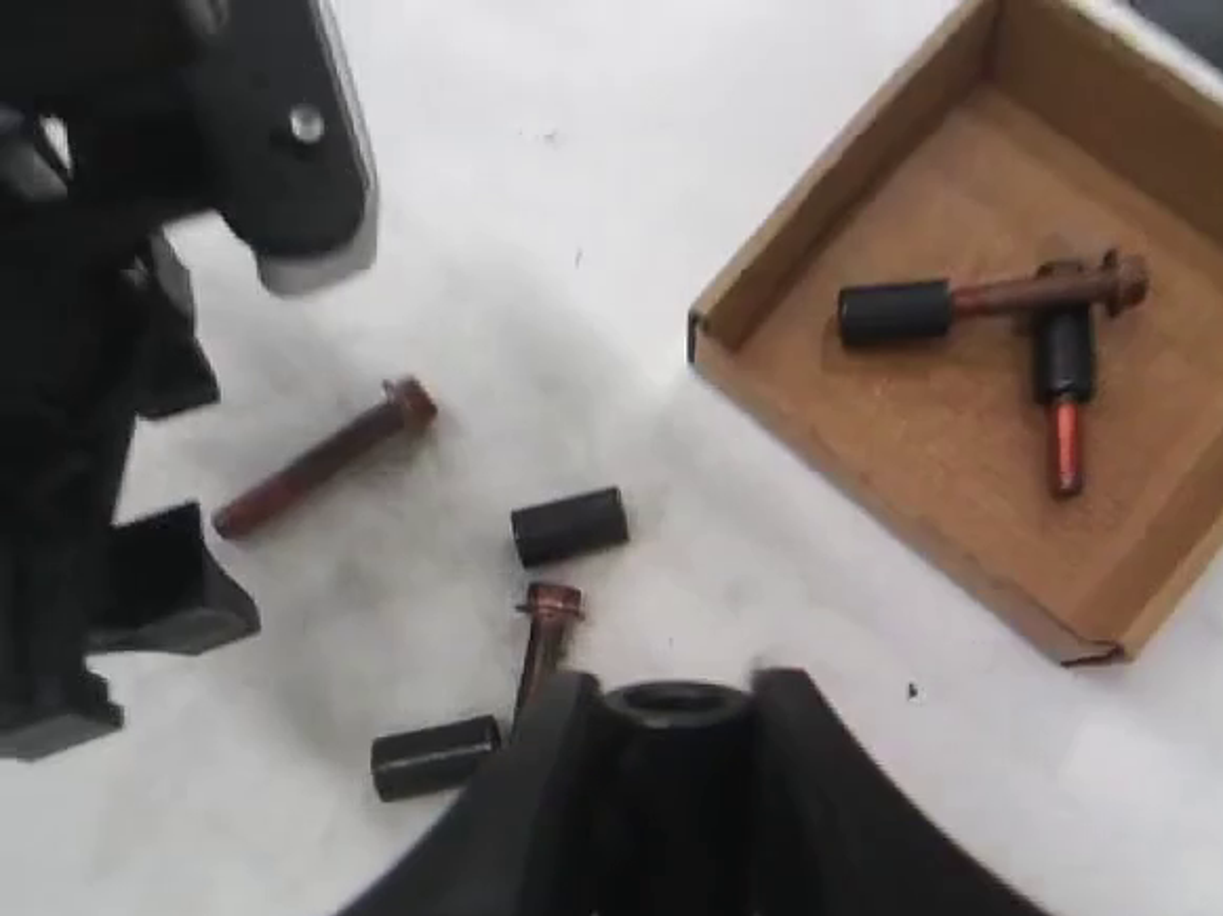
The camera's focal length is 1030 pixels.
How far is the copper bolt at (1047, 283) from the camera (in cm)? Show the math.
True size: about 5.0 cm
Endpoints: (979, 285), (1148, 282)
Size in pixels = sqrt((1148 - 979)^2 + (285 - 282)^2) = 169 px
Depth = focal length * true size / size in pixels = 1030 * 5.0 / 169 = 30.5 cm
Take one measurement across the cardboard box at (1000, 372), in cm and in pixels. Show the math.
True size: about 16.2 cm
Endpoints: (885, 518), (1214, 103)
Size in pixels = sqrt((1214 - 885)^2 + (518 - 103)^2) = 530 px
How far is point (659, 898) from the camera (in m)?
0.105
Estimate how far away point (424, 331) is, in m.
0.339
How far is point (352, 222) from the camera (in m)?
0.189
